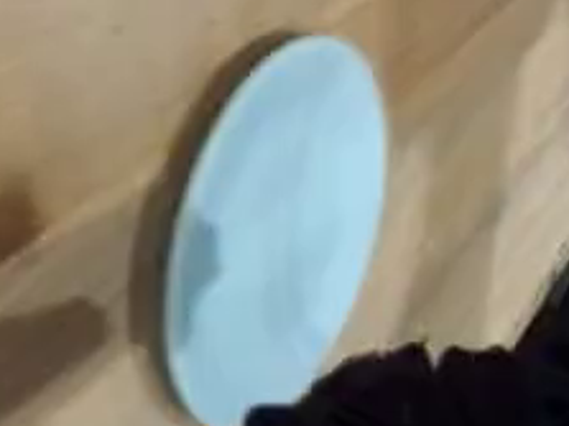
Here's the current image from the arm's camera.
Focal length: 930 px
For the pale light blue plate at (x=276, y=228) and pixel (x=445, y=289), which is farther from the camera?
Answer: It's pixel (x=445, y=289).
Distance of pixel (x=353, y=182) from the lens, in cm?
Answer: Close to 29.8 centimeters.
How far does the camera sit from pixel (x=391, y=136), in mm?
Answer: Its depth is about 332 millimeters.
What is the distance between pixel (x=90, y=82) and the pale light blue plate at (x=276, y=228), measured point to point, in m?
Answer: roughly 0.088 meters
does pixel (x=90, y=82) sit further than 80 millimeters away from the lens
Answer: yes
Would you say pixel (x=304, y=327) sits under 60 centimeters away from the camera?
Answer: yes
